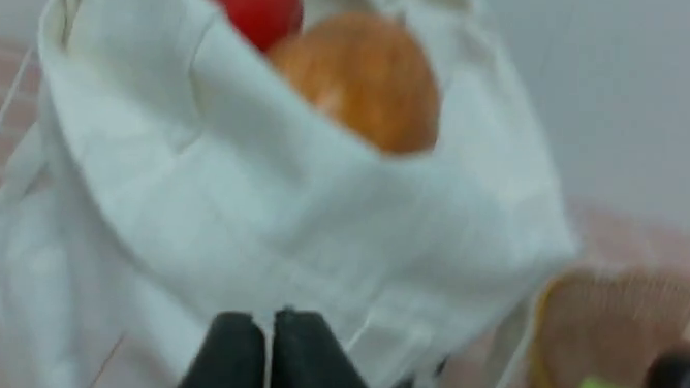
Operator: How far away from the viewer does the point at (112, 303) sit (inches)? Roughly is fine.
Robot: 10 inches
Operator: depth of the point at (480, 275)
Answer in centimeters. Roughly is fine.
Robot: 24 centimeters
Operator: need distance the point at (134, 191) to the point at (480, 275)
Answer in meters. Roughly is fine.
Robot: 0.09 meters
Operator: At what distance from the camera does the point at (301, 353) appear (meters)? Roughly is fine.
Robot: 0.10 meters
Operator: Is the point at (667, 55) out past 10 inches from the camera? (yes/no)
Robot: yes
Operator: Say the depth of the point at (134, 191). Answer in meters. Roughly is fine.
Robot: 0.24 meters
